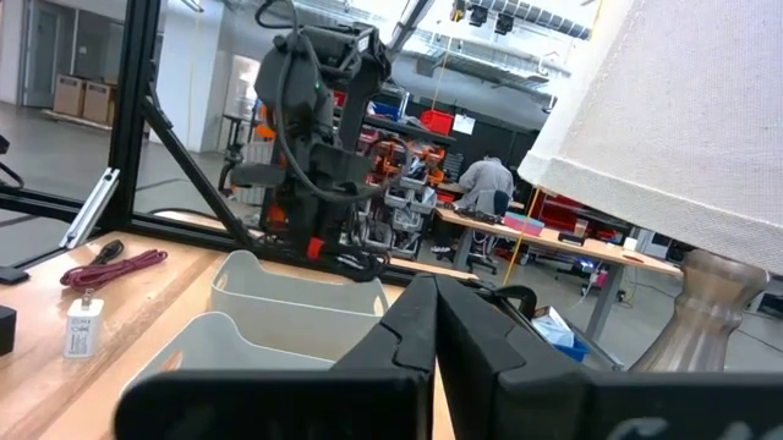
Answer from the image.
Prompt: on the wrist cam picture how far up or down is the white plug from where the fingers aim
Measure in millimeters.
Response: Down: 159 mm

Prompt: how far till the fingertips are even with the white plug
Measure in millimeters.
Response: 214 mm

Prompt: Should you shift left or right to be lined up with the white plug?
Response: Left

